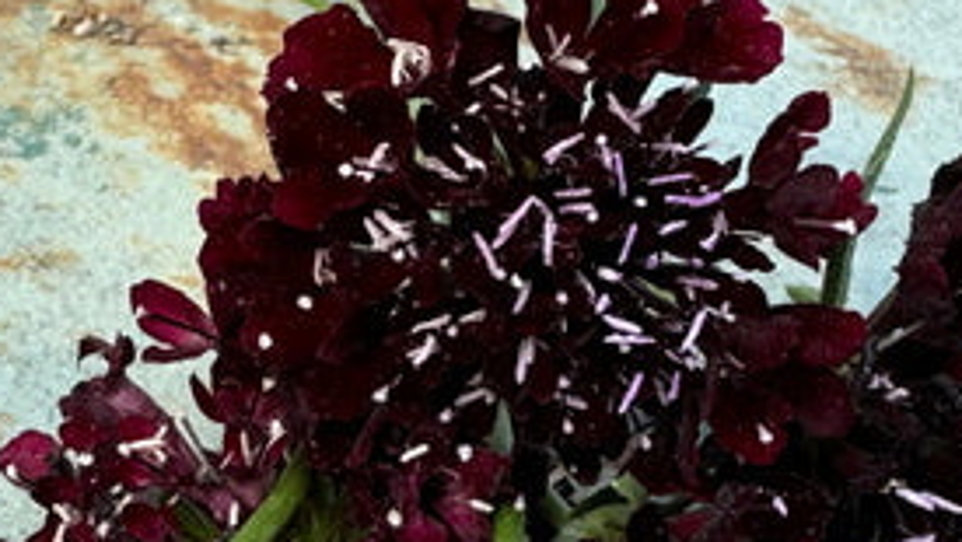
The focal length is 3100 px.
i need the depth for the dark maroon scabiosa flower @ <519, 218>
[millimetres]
Roughly 267 millimetres.
